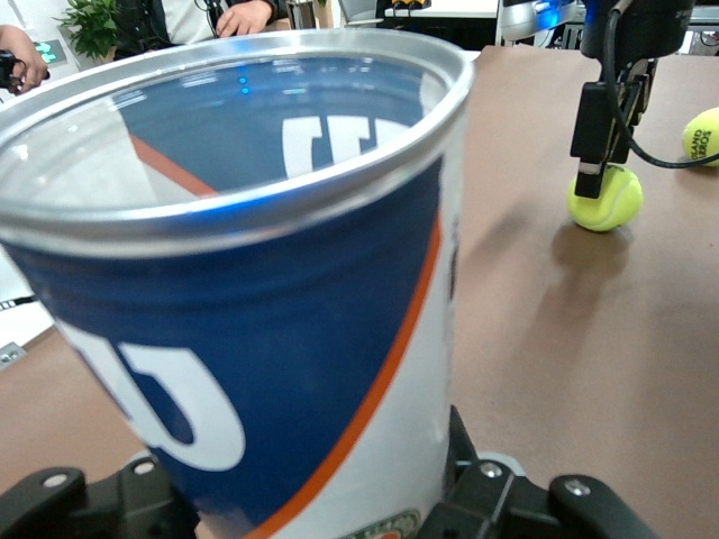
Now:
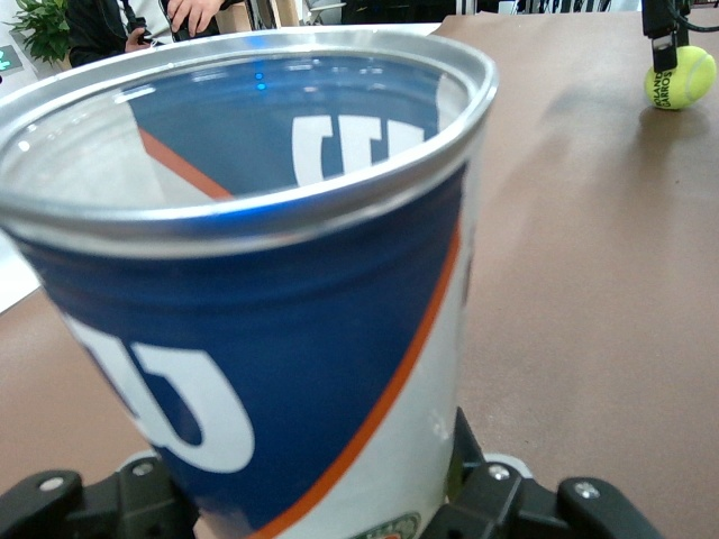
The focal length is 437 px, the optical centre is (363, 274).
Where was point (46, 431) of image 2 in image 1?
[100, 450]
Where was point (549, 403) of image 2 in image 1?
[578, 470]
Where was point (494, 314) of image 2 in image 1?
[527, 372]
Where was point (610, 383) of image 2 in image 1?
[638, 455]
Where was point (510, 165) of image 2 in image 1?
[546, 214]
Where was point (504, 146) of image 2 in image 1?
[540, 193]
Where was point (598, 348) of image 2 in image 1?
[627, 417]
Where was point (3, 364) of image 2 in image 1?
[60, 378]
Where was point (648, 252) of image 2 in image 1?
[680, 319]
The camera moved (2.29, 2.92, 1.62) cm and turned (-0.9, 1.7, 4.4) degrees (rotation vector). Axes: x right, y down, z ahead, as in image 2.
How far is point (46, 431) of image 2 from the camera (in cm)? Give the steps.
In image 1: (100, 450)
Lens distortion: small
Without the rotation = (100, 450) rotated by (0.9, -1.7, -4.4) degrees = (98, 465)
Disparity in x = 98 - 46 = 52 px
Pixels from centre = 98 - 363 = -265 px
Depth = (focal length * move right - pixels from centre * move ahead) / disparity = (437 * 2.29 - (-265) * 1.62) / 52 = (1000.73 - (-429.3)) / 52 = 1430.03 / 52 = 27.5 cm
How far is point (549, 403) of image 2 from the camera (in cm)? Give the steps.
In image 1: (578, 470)
Lens distortion: small
Without the rotation = (578, 470) rotated by (0.9, -1.7, -4.4) degrees = (575, 443)
Disparity in y = 443 - 403 = 40 px
Pixels from centre = 443 - 274 = 169 px
Depth = (focal length * move down - pixels from centre * move ahead) / disparity = (437 * 2.92 - 169 * 1.62) / 40 = (1276.04 - 273.78) / 40 = 1002.26 / 40 = 25.1 cm
